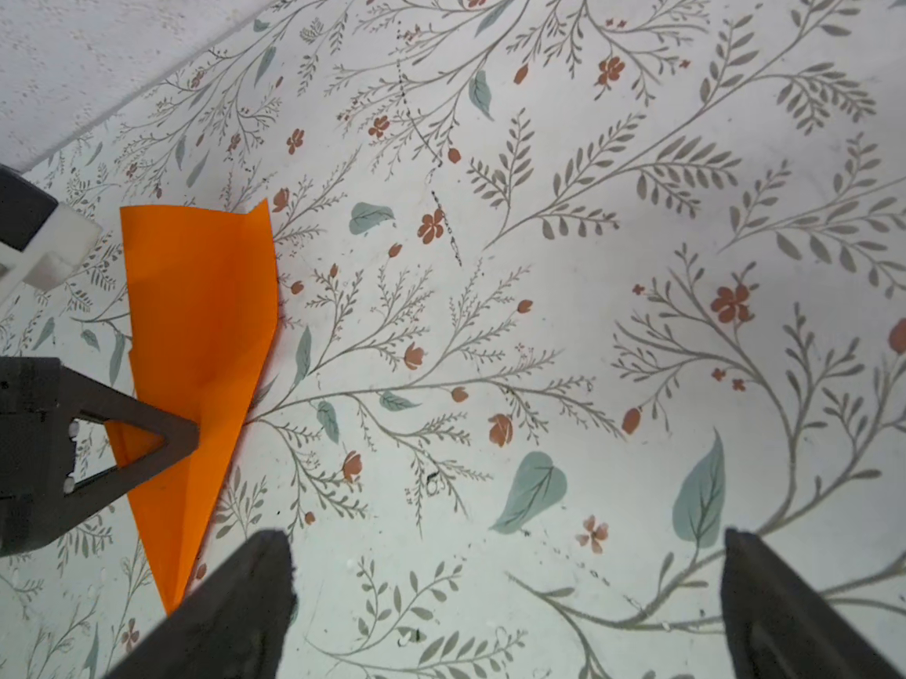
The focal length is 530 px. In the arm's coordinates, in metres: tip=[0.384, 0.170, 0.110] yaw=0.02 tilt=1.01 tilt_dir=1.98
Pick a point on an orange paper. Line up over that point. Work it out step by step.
Orange paper: at (200, 258)
Where the gripper would land: (654, 543)
Error right in the image: about -0.229 m
Error up in the image: about 0.133 m
Image right, in the arm's axes = (cos(yaw), sin(yaw)) = (cos(0.02), sin(0.02)) = (1.000, 0.020)
Image up, in the arm's axes = (-sin(yaw), cos(yaw)) = (-0.020, 1.000)
Move = error right * image right + error up * image up = -0.229 * (1.000, 0.020) + 0.133 * (-0.020, 1.000) = (-0.232, 0.128) m
Goal = tip + move = (0.384, 0.170) + (-0.232, 0.128) = (0.152, 0.298) m
Length of the move = sqrt((-0.232)^2 + 0.128^2) = 0.265 m
Lined up before moving (within 0.02 m)? 0.265 >= 0.02, so no
